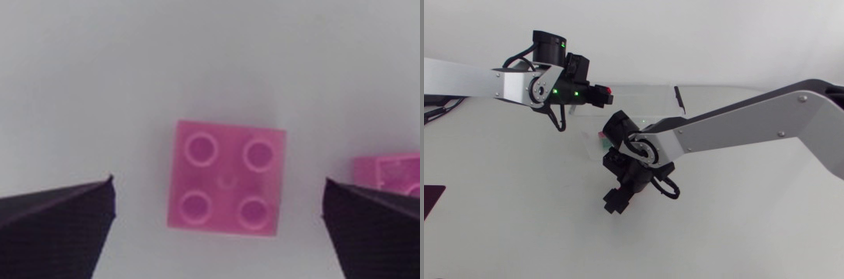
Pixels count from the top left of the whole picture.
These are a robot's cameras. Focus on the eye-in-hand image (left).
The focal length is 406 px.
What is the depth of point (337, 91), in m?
0.134
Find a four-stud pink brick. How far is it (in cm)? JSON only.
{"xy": [228, 178], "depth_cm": 11.0}
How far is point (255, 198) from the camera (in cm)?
10.8
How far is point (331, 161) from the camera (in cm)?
13.0
